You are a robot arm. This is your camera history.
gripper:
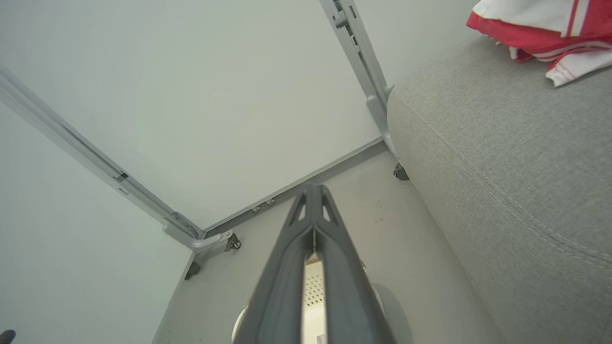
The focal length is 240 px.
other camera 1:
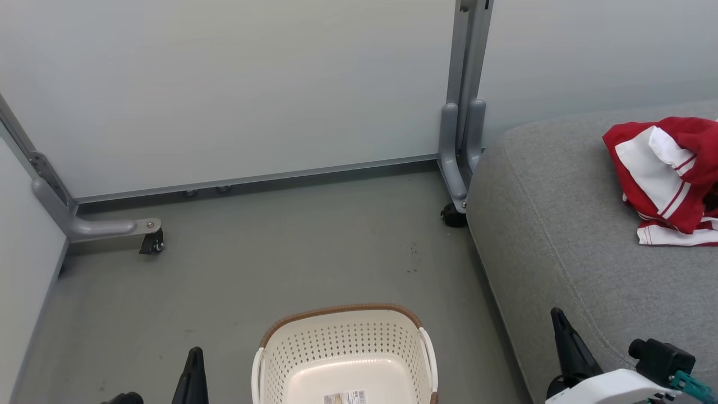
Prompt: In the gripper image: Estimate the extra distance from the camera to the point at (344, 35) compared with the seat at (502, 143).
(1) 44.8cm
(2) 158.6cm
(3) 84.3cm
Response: (1) 44.8cm

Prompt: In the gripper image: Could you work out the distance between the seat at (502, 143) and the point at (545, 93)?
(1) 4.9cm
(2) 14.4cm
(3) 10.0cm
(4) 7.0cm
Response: (4) 7.0cm

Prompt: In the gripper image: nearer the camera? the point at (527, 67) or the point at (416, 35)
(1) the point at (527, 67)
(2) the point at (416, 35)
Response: (1) the point at (527, 67)

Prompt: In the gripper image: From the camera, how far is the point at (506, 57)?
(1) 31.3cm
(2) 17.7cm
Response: (1) 31.3cm

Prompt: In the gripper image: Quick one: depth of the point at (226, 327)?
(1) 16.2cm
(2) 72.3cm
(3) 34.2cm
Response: (2) 72.3cm

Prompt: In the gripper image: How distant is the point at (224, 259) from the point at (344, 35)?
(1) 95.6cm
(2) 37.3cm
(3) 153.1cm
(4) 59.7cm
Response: (1) 95.6cm

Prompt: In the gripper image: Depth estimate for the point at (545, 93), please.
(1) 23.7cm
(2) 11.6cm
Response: (1) 23.7cm

